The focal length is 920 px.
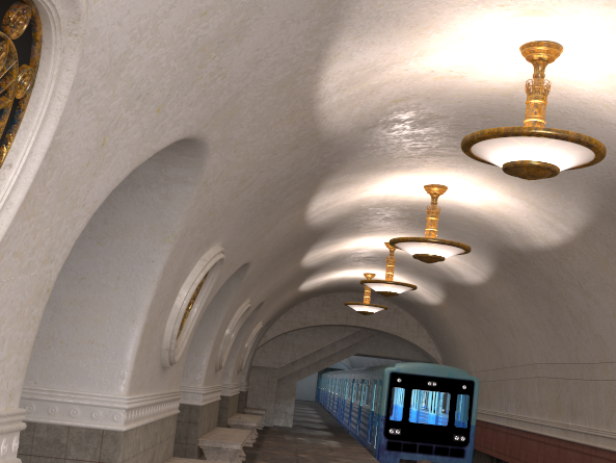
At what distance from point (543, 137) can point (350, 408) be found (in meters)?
25.1

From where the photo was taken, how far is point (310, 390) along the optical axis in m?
62.7

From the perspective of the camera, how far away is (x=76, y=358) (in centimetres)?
687

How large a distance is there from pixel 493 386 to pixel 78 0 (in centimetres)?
1764

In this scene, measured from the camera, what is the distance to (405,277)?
2019cm

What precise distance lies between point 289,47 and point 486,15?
4.92ft

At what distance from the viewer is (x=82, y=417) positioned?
6.80 meters

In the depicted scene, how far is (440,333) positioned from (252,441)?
6290 mm

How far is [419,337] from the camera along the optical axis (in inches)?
1001

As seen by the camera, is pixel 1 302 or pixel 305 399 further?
pixel 305 399

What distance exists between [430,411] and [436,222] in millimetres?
9851

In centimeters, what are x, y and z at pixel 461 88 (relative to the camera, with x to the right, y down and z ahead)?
(126, -116, 758)

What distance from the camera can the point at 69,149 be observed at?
372 cm

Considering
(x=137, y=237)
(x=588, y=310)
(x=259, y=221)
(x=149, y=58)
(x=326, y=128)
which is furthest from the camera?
(x=588, y=310)

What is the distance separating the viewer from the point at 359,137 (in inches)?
336

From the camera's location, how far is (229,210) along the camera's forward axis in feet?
25.8

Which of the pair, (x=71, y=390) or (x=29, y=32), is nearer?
(x=29, y=32)

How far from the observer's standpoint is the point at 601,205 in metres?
9.55

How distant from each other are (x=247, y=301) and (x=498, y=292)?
4501 millimetres

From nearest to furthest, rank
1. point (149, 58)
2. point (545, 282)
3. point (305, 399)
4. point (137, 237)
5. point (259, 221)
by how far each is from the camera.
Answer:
point (149, 58)
point (137, 237)
point (259, 221)
point (545, 282)
point (305, 399)

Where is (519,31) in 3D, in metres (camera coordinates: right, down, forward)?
(1.45, -1.36, 6.35)

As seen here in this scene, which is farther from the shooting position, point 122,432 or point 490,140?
point 122,432

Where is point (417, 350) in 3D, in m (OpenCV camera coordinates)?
(3.33, 3.61, 27.82)
